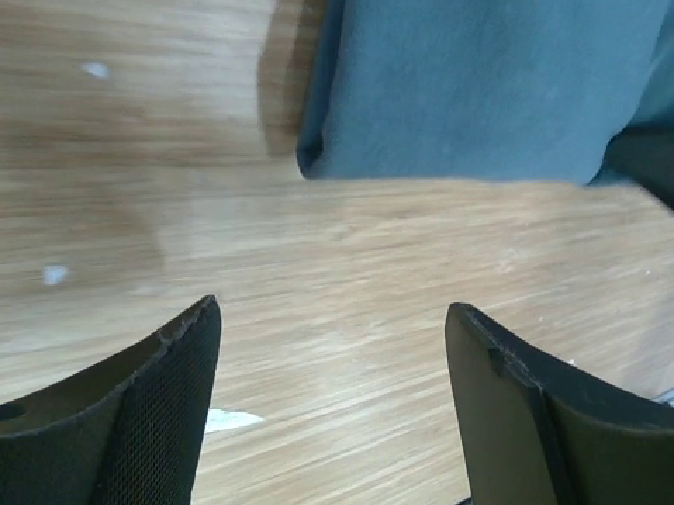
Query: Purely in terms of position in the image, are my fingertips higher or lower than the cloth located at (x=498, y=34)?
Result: lower
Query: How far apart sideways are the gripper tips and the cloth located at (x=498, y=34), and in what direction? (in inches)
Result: 2.0 inches right
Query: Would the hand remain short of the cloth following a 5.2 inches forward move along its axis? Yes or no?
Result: no
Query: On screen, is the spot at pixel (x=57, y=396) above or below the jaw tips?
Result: below
